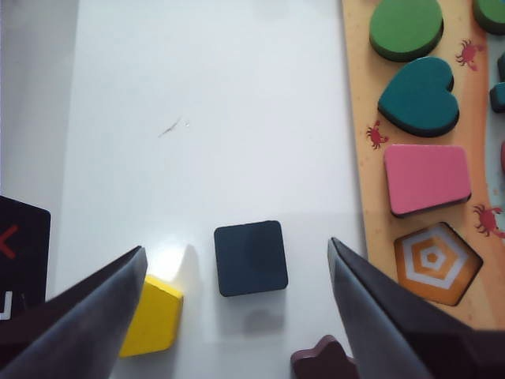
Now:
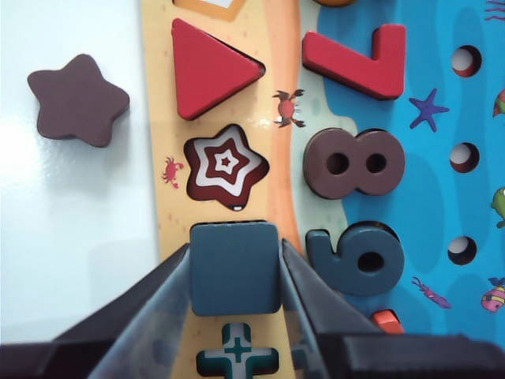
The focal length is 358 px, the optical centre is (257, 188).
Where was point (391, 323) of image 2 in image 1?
out of view
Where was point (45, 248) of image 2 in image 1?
out of view
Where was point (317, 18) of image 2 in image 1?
out of view
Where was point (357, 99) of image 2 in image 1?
out of view
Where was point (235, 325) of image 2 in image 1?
out of view
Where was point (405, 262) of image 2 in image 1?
out of view
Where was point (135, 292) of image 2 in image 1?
on the gripper
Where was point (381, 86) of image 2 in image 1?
out of view
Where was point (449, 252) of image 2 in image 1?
out of view
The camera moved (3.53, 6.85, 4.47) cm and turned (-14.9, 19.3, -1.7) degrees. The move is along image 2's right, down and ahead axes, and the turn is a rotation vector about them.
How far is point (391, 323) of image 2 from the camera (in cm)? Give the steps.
In image 1: out of view, so can't triangulate
Estimated depth ≈ 13.9 cm
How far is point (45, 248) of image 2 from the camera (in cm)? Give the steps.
In image 1: out of view, so can't triangulate
Estimated depth ≈ 13.2 cm
